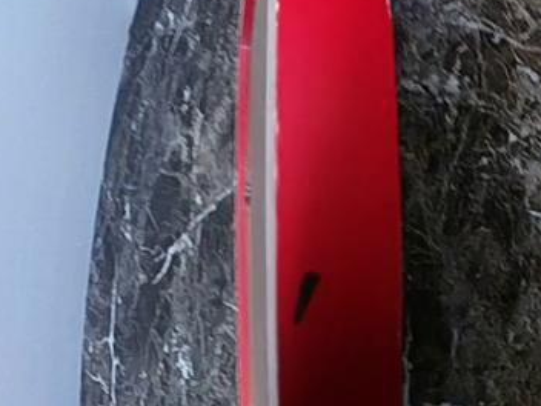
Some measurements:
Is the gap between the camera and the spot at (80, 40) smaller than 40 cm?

no

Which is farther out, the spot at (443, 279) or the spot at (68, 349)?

the spot at (68, 349)

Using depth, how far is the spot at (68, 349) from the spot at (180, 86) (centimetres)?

about 41.3 cm

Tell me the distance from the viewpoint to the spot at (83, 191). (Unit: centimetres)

about 66.5 cm

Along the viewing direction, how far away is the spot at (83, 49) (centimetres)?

about 62.2 cm

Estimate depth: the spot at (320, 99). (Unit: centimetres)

about 9.2 cm

